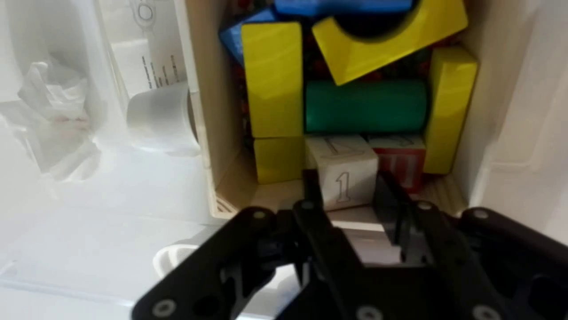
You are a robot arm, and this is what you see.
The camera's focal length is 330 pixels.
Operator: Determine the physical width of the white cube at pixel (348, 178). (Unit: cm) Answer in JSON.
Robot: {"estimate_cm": 3.1}
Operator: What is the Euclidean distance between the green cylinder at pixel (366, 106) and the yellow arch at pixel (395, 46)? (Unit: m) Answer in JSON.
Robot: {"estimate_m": 0.032}
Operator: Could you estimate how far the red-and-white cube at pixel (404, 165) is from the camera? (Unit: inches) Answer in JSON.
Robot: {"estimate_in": 6.7}
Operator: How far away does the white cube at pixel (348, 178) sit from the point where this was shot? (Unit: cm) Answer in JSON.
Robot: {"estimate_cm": 16.3}
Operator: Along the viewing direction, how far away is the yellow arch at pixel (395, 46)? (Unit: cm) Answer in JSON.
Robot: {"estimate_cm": 15.0}
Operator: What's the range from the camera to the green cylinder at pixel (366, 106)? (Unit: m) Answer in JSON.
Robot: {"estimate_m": 0.167}
